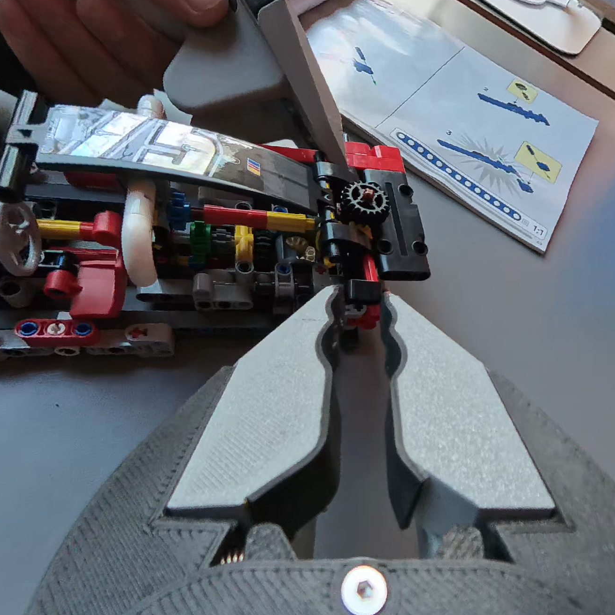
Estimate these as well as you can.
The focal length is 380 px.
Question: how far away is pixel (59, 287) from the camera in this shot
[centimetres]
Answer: 13.9 centimeters

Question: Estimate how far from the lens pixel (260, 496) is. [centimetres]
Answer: 6.5 centimeters

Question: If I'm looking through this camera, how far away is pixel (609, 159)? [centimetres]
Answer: 31.1 centimeters

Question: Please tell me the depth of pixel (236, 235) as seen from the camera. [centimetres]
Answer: 16.2 centimeters

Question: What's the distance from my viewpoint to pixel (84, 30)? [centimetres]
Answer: 17.4 centimeters

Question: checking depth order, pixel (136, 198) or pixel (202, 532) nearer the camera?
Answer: Pixel (202, 532)

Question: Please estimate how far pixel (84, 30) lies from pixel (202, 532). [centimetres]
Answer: 19.7 centimeters

